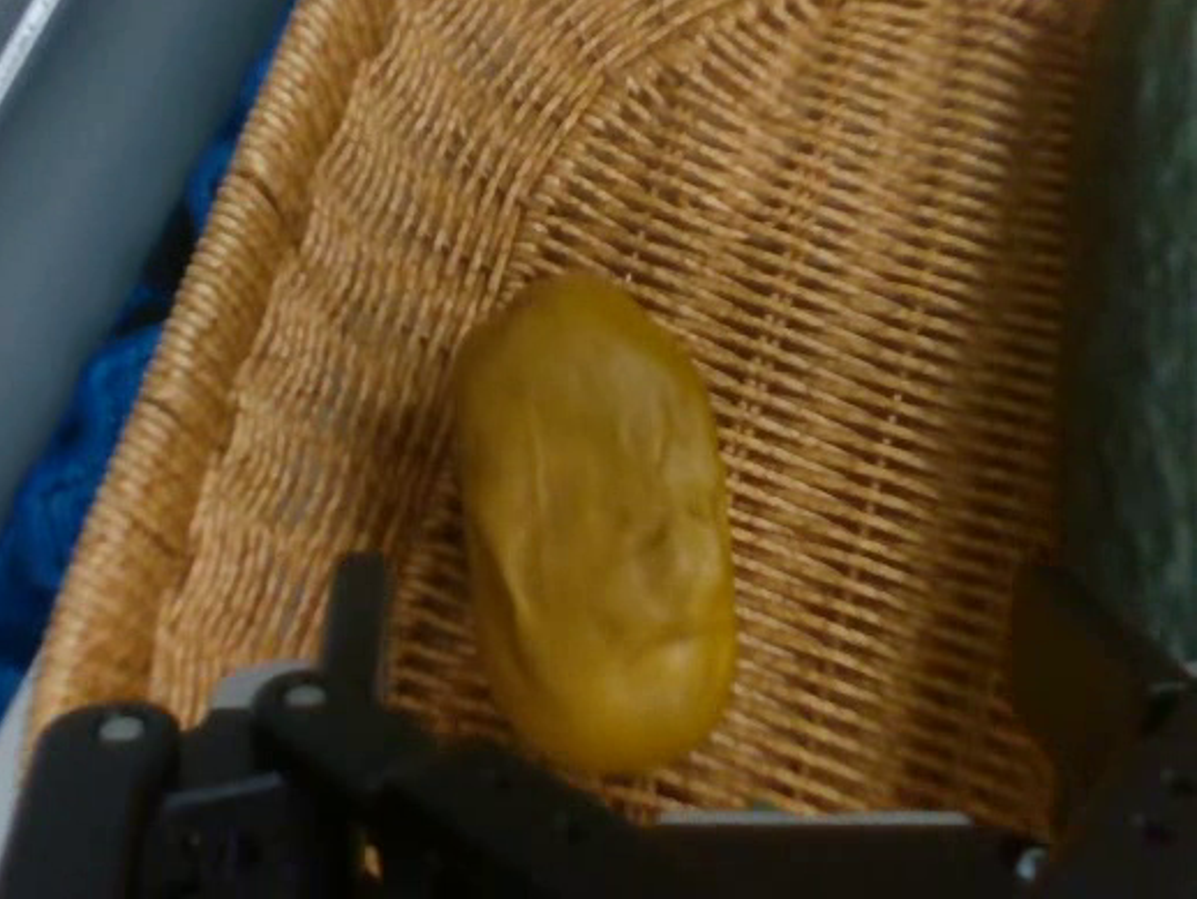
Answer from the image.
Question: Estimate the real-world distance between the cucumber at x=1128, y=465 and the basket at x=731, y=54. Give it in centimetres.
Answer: 12.8 cm

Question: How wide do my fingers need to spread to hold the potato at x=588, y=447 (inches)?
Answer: 1.8 in

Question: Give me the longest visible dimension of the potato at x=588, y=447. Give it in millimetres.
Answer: 90 mm

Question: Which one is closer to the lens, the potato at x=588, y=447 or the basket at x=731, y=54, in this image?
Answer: the potato

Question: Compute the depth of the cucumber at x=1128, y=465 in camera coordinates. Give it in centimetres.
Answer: 25.1 cm

